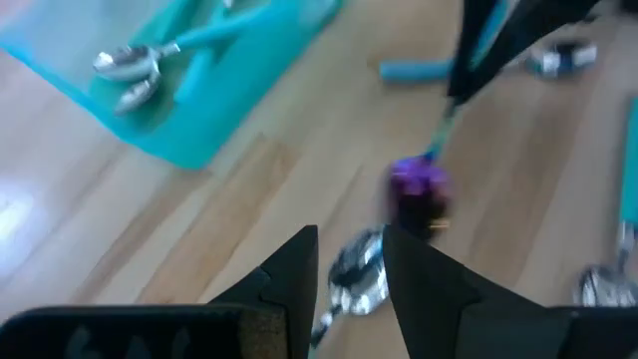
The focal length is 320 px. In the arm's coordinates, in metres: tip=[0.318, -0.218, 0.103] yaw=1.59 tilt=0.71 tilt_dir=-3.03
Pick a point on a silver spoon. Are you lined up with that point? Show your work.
Silver spoon: at (358, 274)
Where the gripper would land if it went straight down: (352, 271)
Error right in the image ≈ 0.004 m
Error up in the image ≈ -0.002 m
Image right, in the arm's axes = (cos(yaw), sin(yaw)) = (cos(1.59), sin(1.59)) = (-0.019, 1.000)
Image up, in the arm's axes = (-sin(yaw), cos(yaw)) = (-1.000, -0.019)
Move = error right × image right + error up × image up = 0.004 × (-0.019, 1.000) + (-0.002) × (-1.000, -0.019) = (0.002, 0.004) m
Target = tip + move = (0.318, -0.218) + (0.002, 0.004) = (0.320, -0.214) m
Distance to move = √(0.002² + 0.004²) = 0.004 m
Lined up (within 0.02 m)? 0.004 < 0.02, so yes
